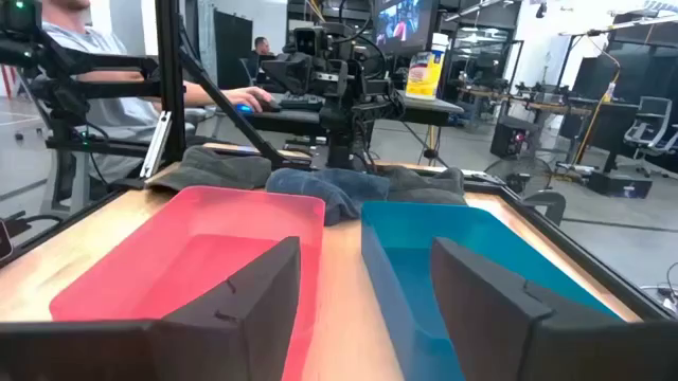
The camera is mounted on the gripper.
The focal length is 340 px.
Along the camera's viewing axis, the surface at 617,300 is 0.441 meters out.
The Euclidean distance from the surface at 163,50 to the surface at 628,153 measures 5.338 meters.
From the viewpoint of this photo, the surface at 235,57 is 4.725 meters away.
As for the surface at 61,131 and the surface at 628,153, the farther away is the surface at 628,153.
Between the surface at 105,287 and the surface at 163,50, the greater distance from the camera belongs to the surface at 163,50.
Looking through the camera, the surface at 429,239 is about 0.497 meters away.
